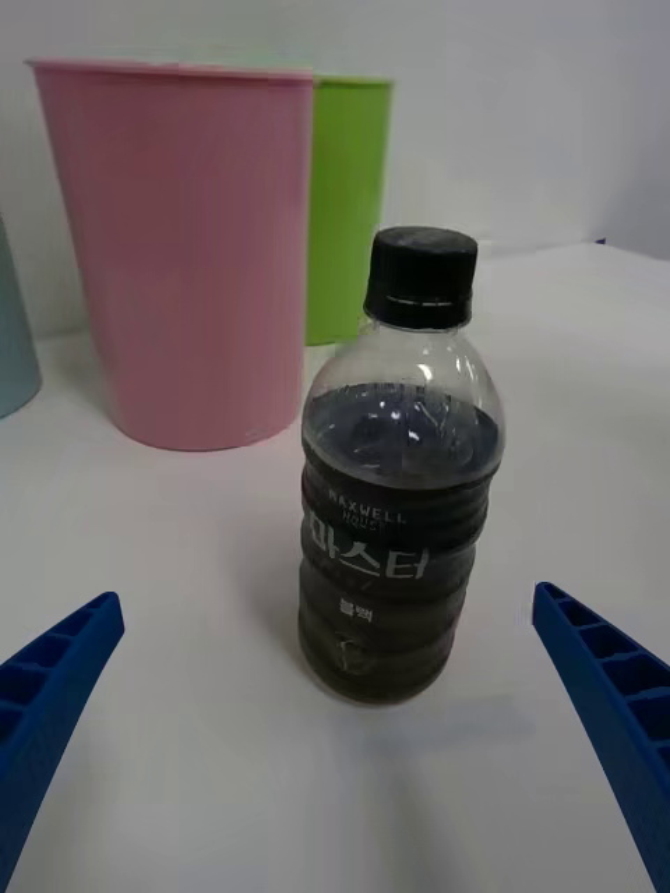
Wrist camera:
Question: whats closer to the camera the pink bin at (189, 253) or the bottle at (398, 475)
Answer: the bottle

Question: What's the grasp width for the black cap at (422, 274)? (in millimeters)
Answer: approximately 29 millimeters

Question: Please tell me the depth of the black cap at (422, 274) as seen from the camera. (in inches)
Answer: approximately 5.7 inches

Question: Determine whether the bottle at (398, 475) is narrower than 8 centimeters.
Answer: yes

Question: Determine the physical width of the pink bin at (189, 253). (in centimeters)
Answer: approximately 14.2 centimeters

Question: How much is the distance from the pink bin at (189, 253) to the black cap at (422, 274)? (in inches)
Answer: approximately 8.1 inches

